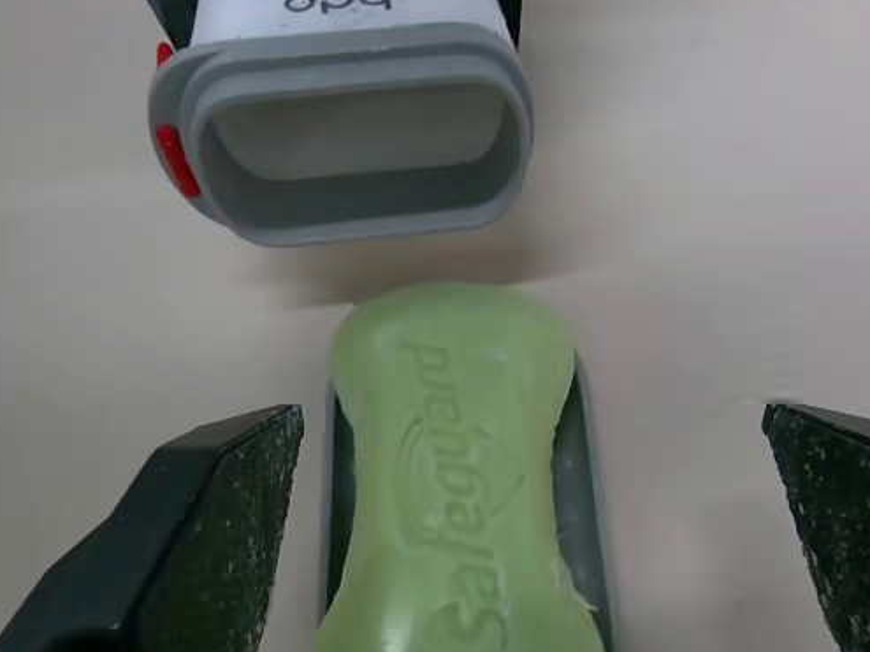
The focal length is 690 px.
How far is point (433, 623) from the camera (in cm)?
10.3
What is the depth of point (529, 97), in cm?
12.1
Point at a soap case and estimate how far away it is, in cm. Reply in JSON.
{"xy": [584, 543], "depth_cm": 13.5}
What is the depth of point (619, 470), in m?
0.142
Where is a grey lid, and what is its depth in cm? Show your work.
Pixel: (463, 178)
Endpoints: (332, 34), (352, 237)
Apparent span = √((352 − 332)² + (237 − 34)²) = 204 px
Actual span ≈ 3.7 cm
Distance = focal length × actual span ÷ apparent span = 690 × 3.7 ÷ 204 = 12.5 cm
